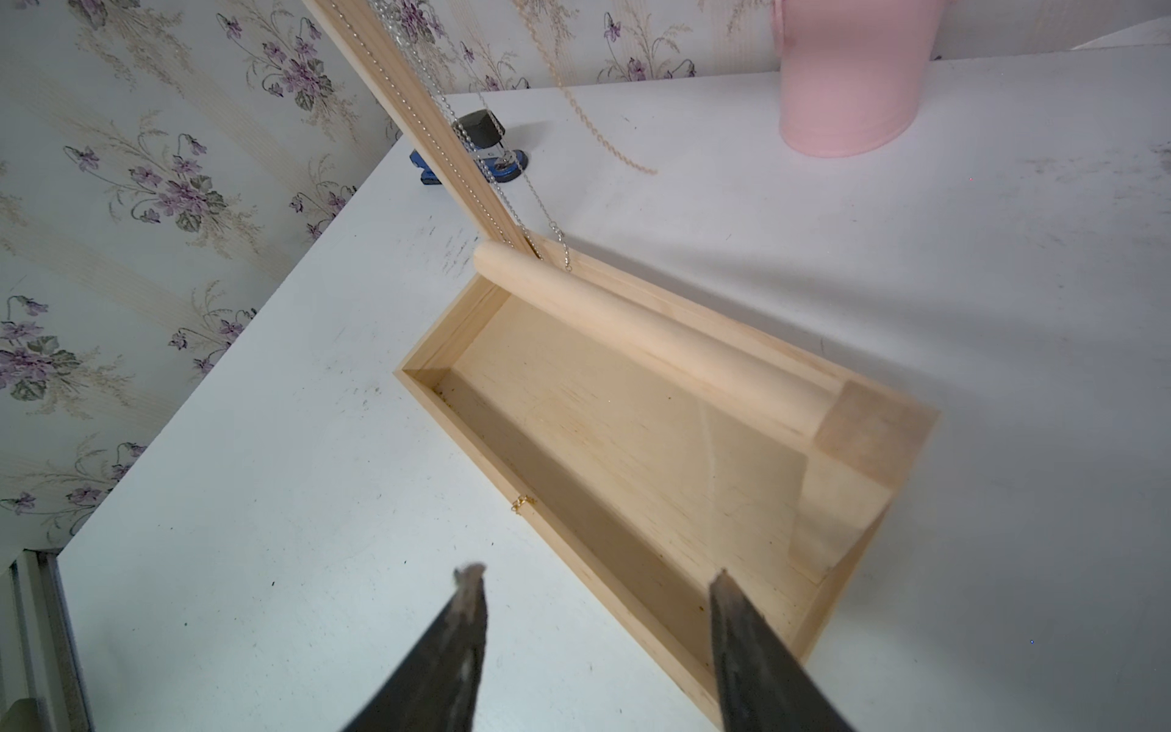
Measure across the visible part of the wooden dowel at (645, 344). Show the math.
Real size ≈ 1.4 cm
Endpoints: (638, 362), (660, 314)
Size in the image = √((660 - 638)² + (362 - 314)²) = 53 px
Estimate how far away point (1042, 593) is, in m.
0.165
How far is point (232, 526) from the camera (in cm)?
35.9
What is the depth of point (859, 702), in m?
0.170
